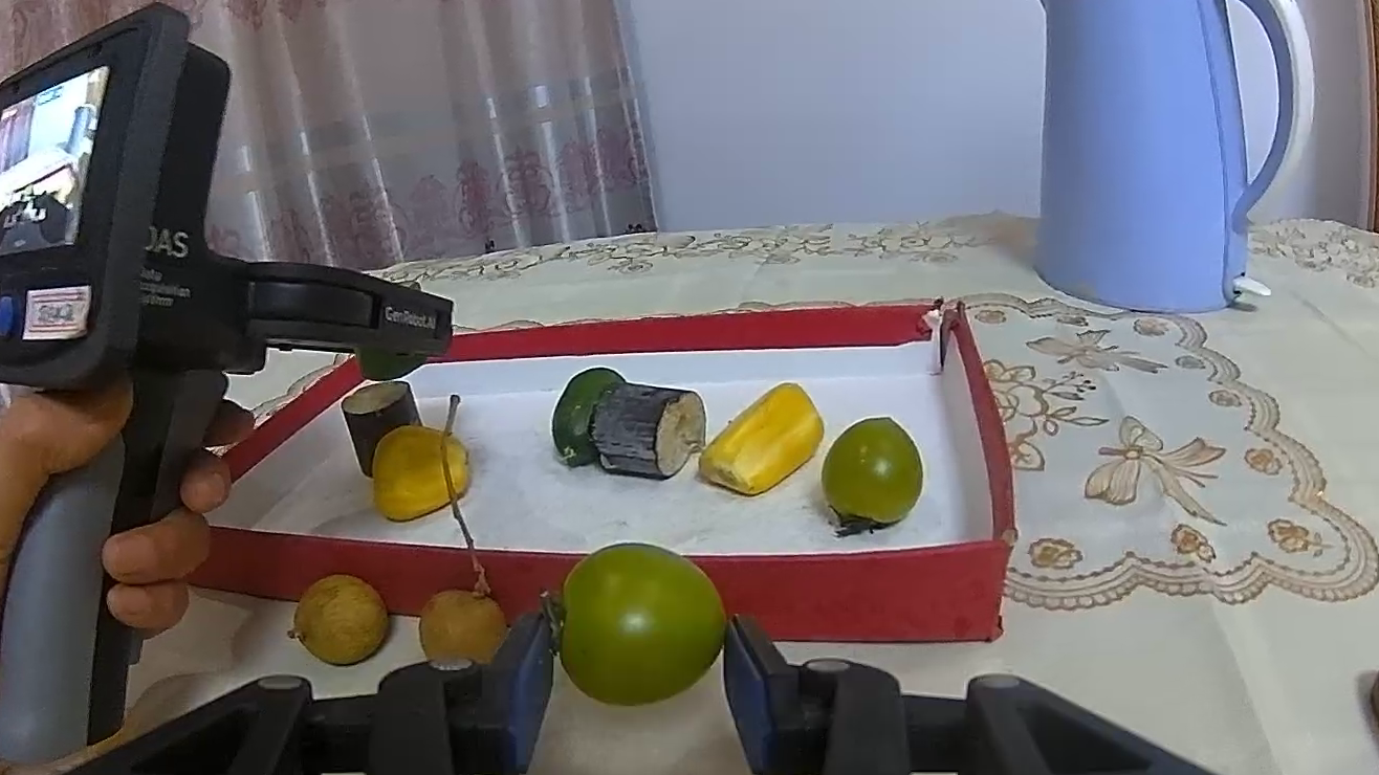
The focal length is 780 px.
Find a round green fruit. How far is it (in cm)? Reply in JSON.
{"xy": [872, 468], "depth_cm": 24.9}
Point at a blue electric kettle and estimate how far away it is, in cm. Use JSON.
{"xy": [1145, 198], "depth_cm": 38.7}
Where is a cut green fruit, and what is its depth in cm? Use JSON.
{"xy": [569, 425], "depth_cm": 32.6}
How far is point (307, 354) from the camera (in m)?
0.58
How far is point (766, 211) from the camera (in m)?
1.36
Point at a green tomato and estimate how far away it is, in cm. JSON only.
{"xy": [639, 610], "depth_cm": 13.7}
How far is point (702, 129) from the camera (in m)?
1.35
